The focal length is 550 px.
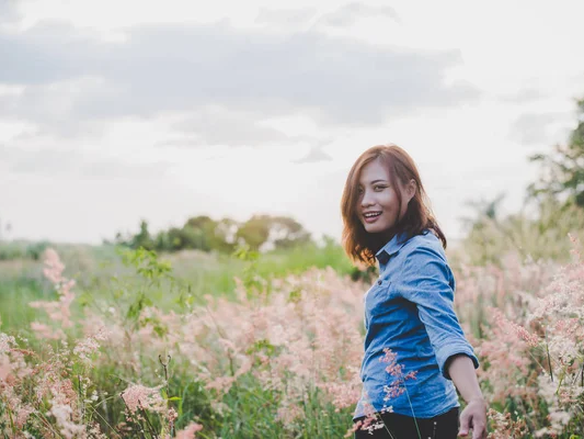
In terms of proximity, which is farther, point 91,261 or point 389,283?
point 91,261

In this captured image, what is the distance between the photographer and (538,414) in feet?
12.4

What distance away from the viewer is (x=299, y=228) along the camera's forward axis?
1098 inches

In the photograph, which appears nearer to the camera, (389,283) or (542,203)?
(389,283)

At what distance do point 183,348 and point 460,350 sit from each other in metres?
3.20

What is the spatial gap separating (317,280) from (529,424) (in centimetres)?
221

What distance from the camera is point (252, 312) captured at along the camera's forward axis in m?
4.44

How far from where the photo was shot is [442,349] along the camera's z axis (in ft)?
6.53

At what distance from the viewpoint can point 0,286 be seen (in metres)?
10.9

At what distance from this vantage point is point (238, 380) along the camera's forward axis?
479 cm

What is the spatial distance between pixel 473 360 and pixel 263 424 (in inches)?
92.1

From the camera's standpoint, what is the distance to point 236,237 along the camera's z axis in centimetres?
2643

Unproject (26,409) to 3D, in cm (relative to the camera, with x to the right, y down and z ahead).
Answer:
(-118, 84, 245)

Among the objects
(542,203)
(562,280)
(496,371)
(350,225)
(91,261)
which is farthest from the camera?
(91,261)

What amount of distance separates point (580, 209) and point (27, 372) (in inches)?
540

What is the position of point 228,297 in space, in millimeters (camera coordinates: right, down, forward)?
(-1107, 1367, 9554)

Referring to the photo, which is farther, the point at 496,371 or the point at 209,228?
the point at 209,228

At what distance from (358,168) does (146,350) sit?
12.4 ft

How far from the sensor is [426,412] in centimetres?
235

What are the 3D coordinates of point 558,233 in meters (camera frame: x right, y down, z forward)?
(5.39, 0.28, 10.95)

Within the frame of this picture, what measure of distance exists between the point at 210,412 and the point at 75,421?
94.0 inches

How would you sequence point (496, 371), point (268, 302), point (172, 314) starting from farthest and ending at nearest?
point (268, 302)
point (172, 314)
point (496, 371)

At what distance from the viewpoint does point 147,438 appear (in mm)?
2511
